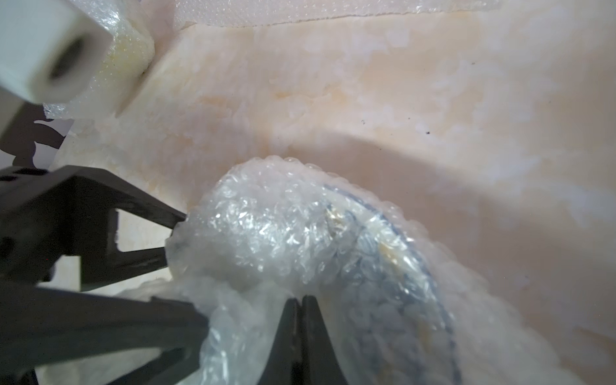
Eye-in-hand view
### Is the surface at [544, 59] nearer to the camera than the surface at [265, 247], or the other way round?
surface at [265, 247]

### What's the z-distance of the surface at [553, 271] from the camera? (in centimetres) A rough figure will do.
10

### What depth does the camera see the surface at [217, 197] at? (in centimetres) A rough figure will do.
11

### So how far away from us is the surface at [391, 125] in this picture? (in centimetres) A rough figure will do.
15

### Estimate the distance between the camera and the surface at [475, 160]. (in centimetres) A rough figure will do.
13

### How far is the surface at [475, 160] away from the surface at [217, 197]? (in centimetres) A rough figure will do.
14

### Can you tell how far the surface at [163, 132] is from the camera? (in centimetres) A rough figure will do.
28

